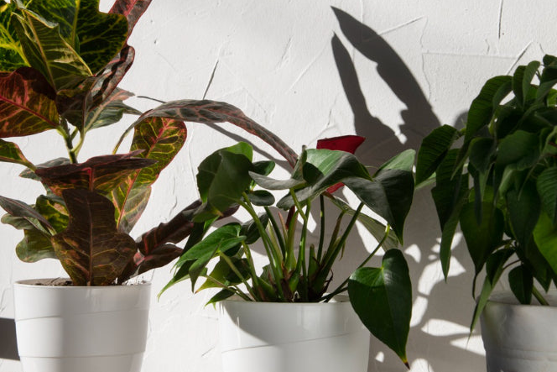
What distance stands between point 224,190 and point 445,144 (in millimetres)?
223

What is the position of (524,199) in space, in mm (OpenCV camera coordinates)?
(204, 11, 897)

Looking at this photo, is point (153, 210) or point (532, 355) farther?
point (153, 210)

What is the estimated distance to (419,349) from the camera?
1270mm

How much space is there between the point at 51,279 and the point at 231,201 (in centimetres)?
44

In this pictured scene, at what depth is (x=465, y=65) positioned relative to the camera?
1.24 meters

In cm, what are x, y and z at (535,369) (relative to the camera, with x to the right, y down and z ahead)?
(22, 16, 95)

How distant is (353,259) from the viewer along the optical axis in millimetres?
1312

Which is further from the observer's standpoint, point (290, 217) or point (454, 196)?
point (290, 217)

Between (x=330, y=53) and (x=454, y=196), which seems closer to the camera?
(x=454, y=196)

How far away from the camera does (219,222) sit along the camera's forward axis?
141 cm

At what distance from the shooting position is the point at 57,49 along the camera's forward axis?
1233 mm

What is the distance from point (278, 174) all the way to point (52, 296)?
0.34 meters

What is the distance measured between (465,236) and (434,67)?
345 mm

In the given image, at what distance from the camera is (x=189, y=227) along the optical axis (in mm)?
1276

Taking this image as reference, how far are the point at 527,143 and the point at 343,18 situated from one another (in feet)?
1.55

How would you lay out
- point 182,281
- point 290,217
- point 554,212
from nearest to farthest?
point 554,212, point 290,217, point 182,281

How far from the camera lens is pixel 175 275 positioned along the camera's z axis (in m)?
1.11

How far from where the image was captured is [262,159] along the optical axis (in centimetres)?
140

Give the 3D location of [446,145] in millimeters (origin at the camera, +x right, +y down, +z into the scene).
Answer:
(154, -38, 983)

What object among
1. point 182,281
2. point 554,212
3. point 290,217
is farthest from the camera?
point 182,281

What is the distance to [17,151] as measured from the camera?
129cm

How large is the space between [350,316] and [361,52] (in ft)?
1.18
